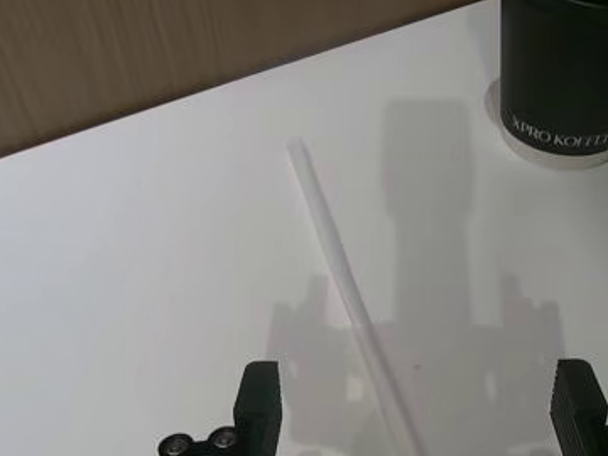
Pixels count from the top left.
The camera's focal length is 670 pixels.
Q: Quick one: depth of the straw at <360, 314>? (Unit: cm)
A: 27.7 centimeters.
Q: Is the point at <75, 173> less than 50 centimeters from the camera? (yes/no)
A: Yes.
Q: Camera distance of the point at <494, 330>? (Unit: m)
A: 0.265 meters.
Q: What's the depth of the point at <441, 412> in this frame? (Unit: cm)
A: 24.1 centimeters.
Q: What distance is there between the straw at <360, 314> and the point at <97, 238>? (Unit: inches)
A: 5.2 inches.
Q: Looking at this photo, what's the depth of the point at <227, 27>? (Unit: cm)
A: 39.4 centimeters.
